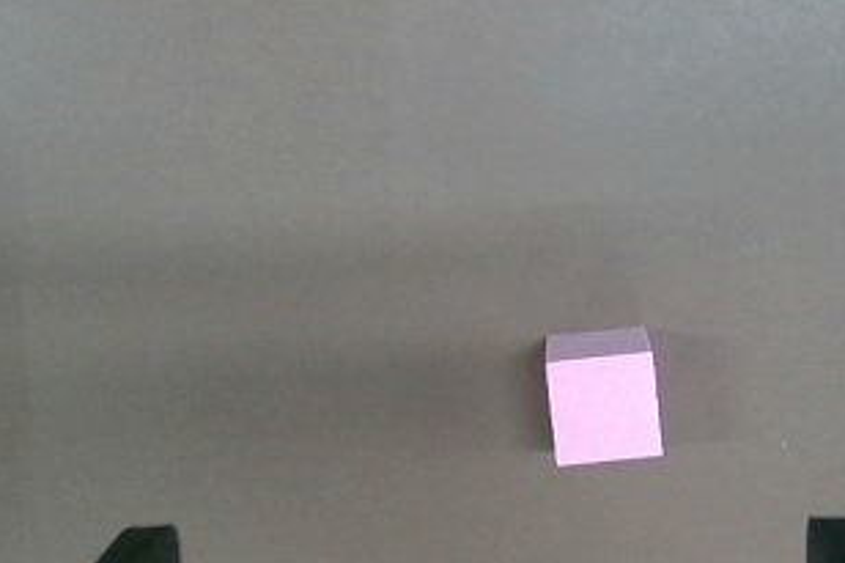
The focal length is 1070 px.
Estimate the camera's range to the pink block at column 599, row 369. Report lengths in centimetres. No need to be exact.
Around 59 cm

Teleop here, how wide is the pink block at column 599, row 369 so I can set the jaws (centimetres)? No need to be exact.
Around 6 cm

